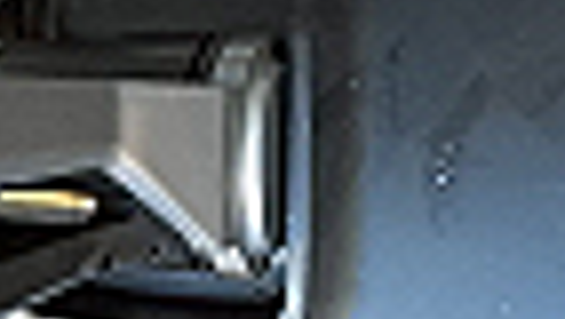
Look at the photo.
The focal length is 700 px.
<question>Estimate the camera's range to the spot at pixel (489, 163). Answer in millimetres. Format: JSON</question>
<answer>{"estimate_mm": 384}</answer>
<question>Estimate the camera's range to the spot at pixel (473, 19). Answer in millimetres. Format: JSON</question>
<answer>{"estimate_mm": 388}</answer>
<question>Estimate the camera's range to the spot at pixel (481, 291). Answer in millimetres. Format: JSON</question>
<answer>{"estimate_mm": 383}</answer>
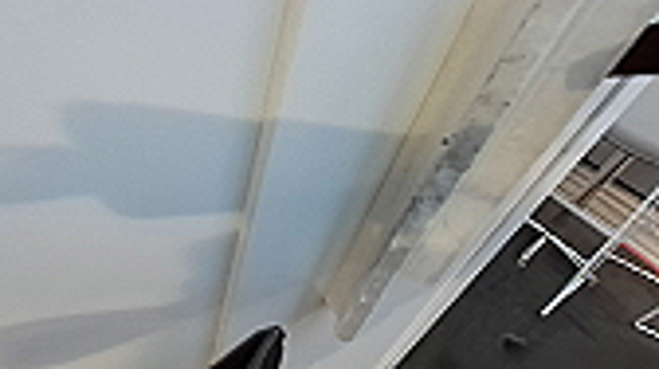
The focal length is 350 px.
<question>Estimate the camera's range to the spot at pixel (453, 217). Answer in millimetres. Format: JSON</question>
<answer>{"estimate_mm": 225}</answer>
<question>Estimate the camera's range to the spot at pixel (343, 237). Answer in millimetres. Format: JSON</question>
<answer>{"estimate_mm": 196}</answer>
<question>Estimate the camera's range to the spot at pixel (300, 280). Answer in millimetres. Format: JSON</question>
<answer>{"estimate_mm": 202}</answer>
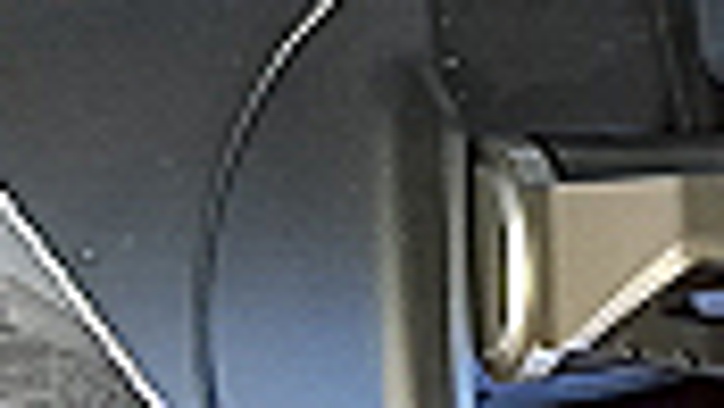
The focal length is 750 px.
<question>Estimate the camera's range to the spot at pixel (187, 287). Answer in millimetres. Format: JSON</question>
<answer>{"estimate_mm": 389}</answer>
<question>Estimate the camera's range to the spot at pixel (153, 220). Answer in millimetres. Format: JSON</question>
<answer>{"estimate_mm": 391}</answer>
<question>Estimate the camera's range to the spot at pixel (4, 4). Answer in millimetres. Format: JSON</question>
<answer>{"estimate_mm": 392}</answer>
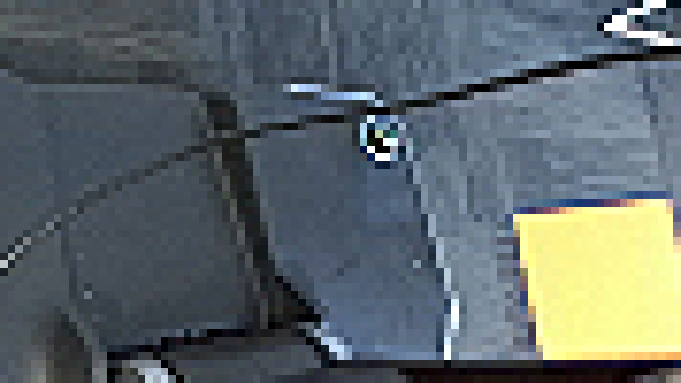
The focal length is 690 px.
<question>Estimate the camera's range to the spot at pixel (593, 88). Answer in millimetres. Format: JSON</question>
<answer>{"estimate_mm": 1651}</answer>
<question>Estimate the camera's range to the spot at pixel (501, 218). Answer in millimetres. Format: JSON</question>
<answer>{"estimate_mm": 1343}</answer>
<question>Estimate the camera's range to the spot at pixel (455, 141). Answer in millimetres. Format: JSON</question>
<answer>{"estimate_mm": 1306}</answer>
